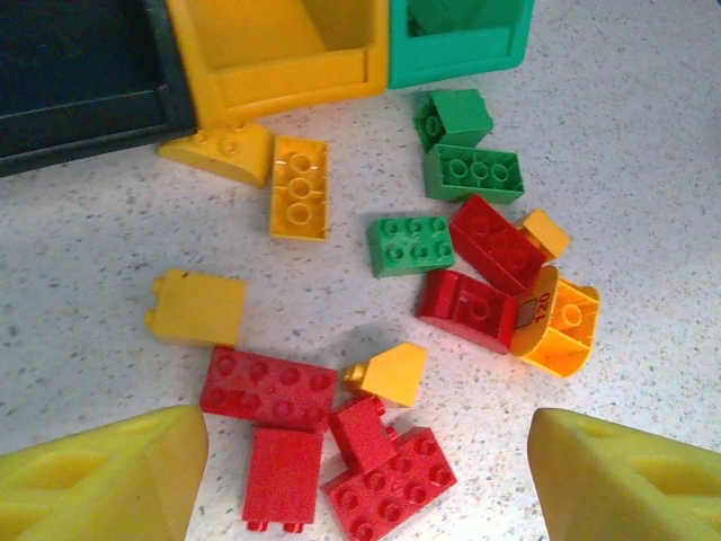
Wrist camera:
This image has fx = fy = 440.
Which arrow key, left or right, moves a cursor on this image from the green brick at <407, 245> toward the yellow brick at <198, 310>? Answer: left
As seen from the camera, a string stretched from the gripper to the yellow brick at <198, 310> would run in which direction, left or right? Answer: left
